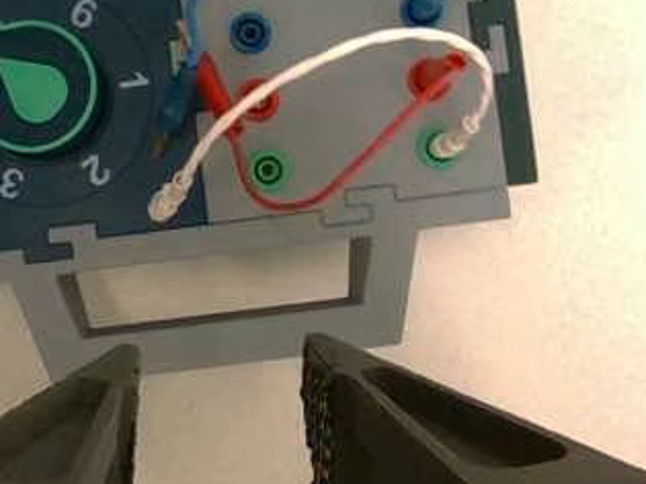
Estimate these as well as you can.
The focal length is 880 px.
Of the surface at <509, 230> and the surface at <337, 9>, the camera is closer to the surface at <337, 9>.
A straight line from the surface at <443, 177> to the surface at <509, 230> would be 10.3 cm long.
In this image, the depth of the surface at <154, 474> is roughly 37.2 cm.
